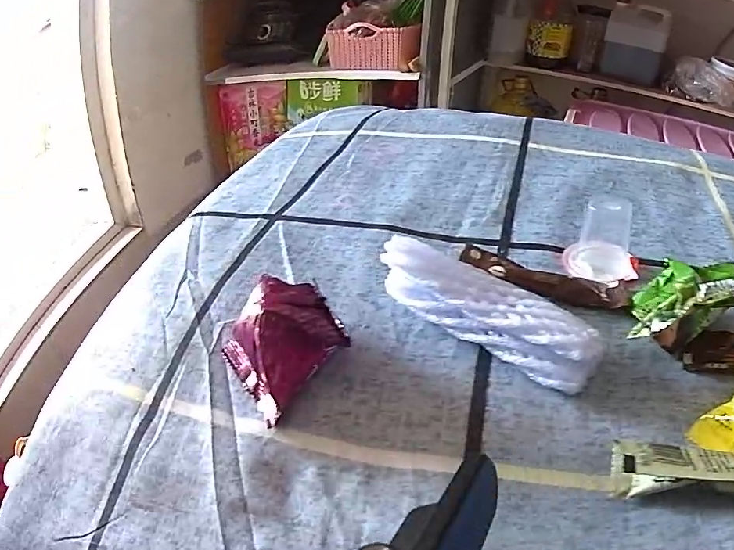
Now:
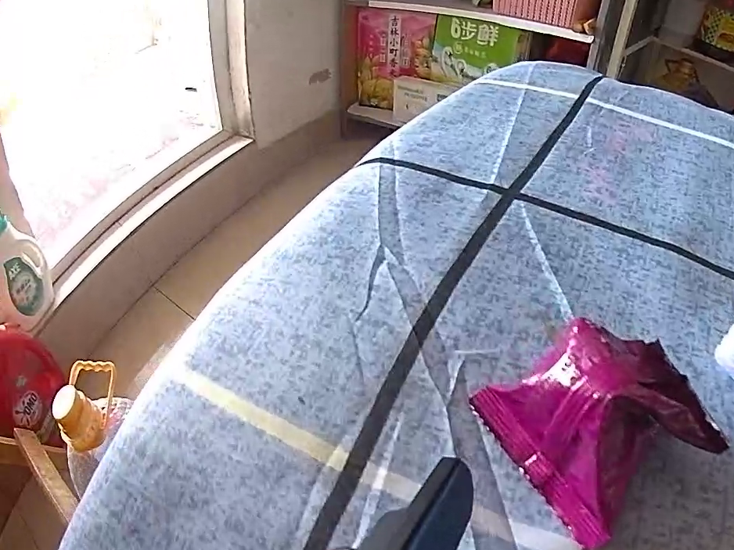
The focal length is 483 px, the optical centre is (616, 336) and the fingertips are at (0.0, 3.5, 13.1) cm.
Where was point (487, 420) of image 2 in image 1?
[229, 359]
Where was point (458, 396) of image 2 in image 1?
[216, 348]
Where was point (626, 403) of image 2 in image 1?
[279, 318]
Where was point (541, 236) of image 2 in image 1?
[288, 241]
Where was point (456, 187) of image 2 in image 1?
[239, 221]
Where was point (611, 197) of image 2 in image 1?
[351, 202]
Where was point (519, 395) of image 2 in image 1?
[236, 335]
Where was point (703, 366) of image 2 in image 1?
[384, 303]
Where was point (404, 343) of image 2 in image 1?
[190, 324]
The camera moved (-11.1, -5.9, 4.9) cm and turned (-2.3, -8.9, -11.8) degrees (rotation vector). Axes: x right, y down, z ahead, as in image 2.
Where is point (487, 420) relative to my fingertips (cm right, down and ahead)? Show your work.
Same point in image 1: (229, 359)
Lens distortion: too large to triangulate
Estimated depth ≈ 15.2 cm
Right of the camera ≈ -4.2 cm
Down from the camera ≈ 2.8 cm
From the fingertips = (right, down, depth) − fingertips = (-4.2, 2.8, 15.2) − (0.0, 3.5, 13.1) = (-4.2, -0.7, 2.1) cm
Is that point where the fingertips would close? no
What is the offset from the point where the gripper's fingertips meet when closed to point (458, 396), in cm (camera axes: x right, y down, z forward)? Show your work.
Same point in image 1: (216, 348)
Lens distortion: too large to triangulate
Estimated depth ≈ 15.6 cm
Right of the camera ≈ -5.4 cm
Down from the camera ≈ 2.0 cm
From the fingertips = (right, down, depth) − fingertips = (-5.4, 2.0, 15.6) − (0.0, 3.5, 13.1) = (-5.4, -1.5, 2.5) cm
Is that point where the fingertips would close? no
